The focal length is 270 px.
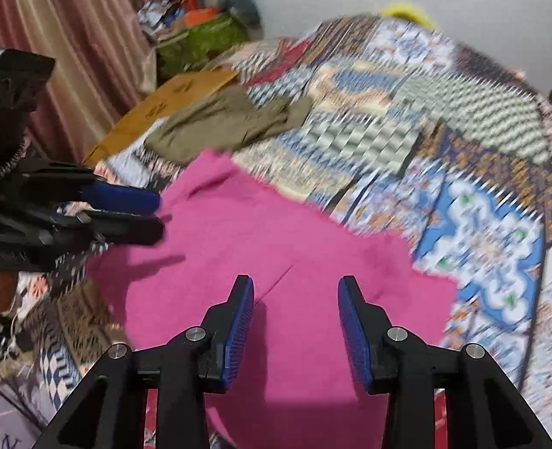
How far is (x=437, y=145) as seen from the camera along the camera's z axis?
27.3 cm

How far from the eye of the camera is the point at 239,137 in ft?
1.013

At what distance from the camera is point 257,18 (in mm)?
1298

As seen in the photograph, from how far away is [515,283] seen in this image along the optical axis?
0.163 metres

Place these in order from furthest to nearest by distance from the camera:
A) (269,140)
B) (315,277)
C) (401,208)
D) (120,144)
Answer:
(120,144), (269,140), (401,208), (315,277)

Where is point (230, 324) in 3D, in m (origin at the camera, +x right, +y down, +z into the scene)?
(-0.015, 0.033, 0.084)

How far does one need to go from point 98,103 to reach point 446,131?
1733 mm

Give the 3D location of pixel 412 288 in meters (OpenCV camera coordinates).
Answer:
(0.090, 0.043, 0.157)

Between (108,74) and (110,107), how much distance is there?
0.731 feet

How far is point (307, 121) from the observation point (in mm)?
371

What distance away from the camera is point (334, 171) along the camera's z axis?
273 mm

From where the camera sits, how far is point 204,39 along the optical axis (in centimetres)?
121.5

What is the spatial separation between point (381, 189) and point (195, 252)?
0.572 feet

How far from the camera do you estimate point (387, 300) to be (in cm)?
14.5

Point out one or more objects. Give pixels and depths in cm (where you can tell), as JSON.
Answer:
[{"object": "olive garment", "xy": [224, 123], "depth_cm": 40.7}, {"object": "pink pants", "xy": [284, 278]}, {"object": "brown cardboard sheet", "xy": [159, 110], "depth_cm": 70.2}]

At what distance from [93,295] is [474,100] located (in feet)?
1.923

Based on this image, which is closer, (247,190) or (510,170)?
(247,190)

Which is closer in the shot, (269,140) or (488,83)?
(269,140)
